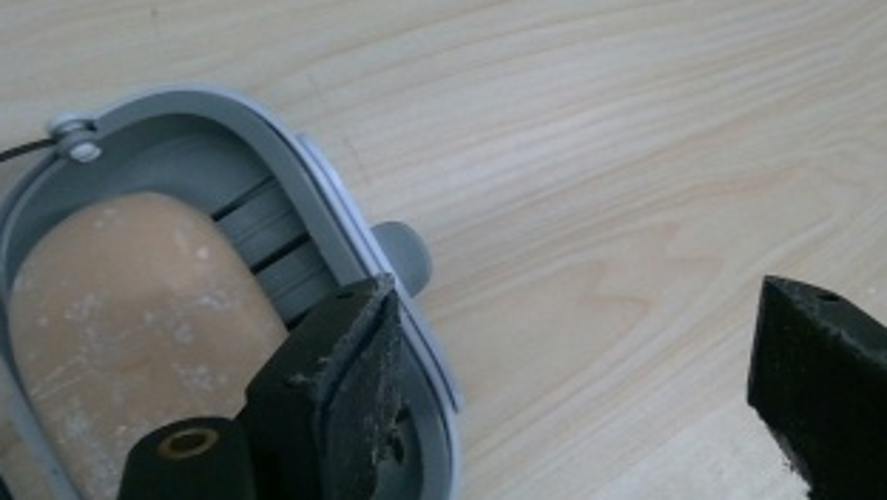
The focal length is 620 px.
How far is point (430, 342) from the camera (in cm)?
14.1
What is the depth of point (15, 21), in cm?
18.3
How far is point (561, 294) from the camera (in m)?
0.226
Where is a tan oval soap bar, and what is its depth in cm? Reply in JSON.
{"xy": [143, 322], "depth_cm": 12.6}
